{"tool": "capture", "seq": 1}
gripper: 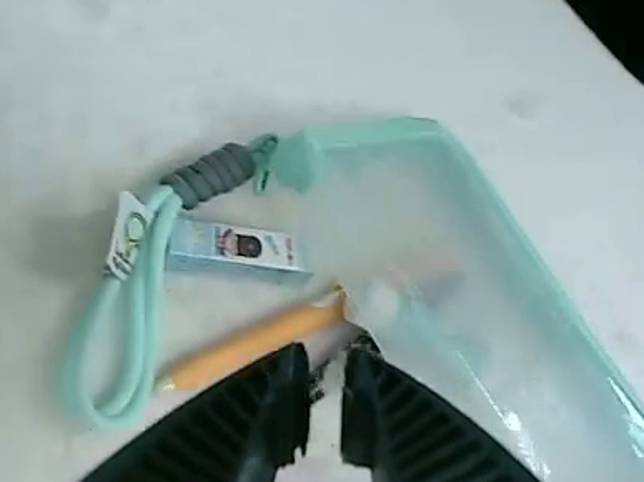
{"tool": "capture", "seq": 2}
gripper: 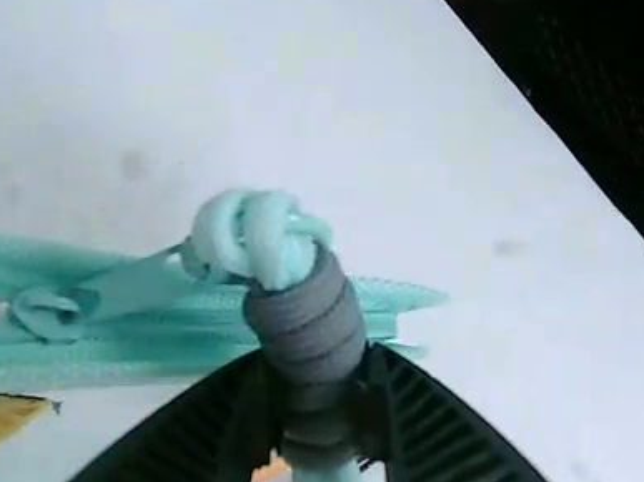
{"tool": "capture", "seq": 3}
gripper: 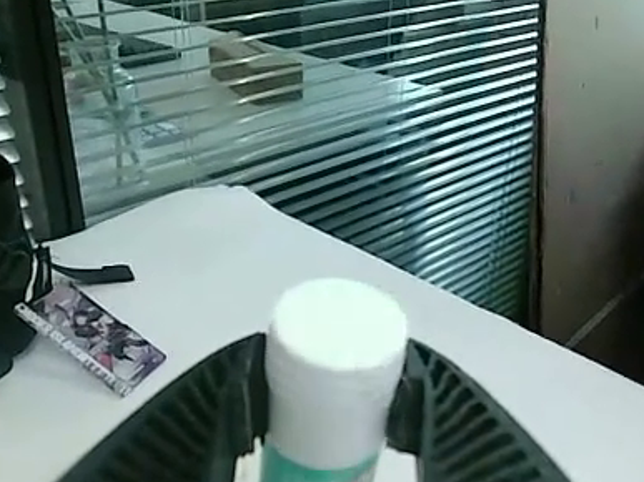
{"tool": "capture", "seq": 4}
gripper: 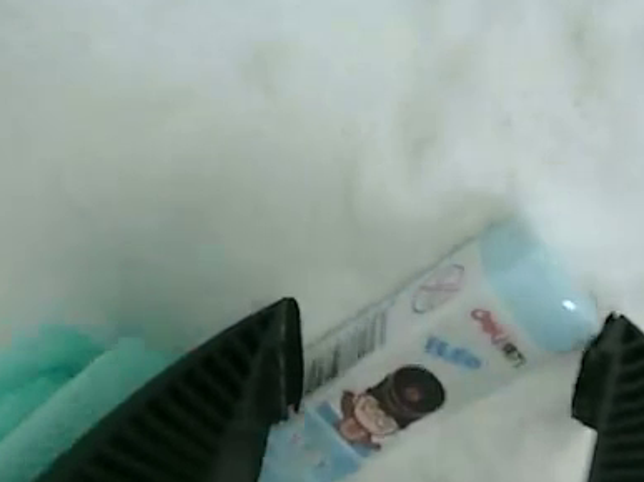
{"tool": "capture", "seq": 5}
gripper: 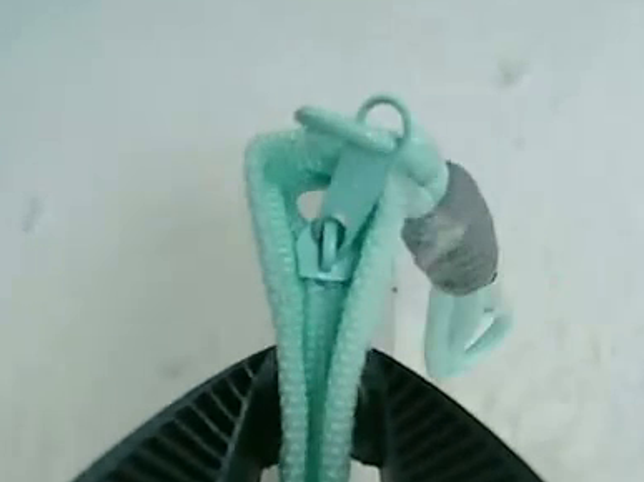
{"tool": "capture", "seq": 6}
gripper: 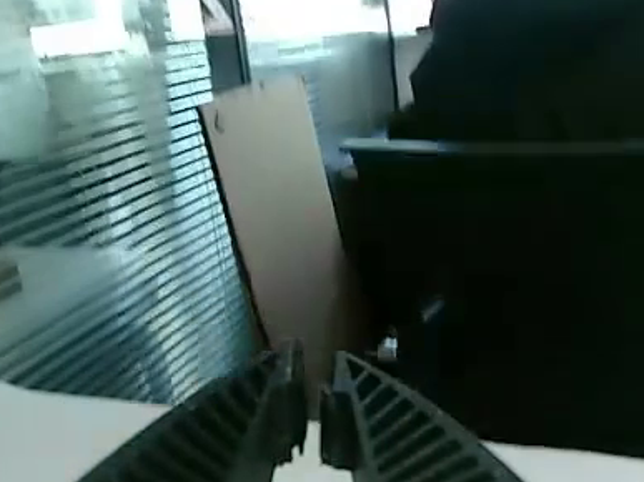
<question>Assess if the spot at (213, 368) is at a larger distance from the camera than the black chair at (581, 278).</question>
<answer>Yes</answer>
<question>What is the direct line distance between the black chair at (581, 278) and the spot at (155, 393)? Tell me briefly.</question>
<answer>roughly 71.8 centimeters</answer>
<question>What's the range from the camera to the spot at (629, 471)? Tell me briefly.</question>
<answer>Approximately 56.6 centimeters.</answer>
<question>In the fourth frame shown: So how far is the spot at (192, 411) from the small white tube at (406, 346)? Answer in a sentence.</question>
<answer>It comes to 4.7 centimeters.</answer>
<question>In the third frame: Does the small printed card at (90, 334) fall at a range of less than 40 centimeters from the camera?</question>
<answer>No</answer>
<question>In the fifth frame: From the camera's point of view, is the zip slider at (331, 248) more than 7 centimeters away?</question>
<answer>Yes</answer>
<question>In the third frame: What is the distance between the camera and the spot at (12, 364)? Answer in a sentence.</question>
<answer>I'd say 49.0 centimeters.</answer>
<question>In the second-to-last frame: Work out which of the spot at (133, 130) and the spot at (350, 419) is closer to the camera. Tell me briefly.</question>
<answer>Should be the spot at (350, 419).</answer>
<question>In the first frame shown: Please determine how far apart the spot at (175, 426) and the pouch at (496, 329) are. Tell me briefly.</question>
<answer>Somewhere around 25.4 centimeters.</answer>
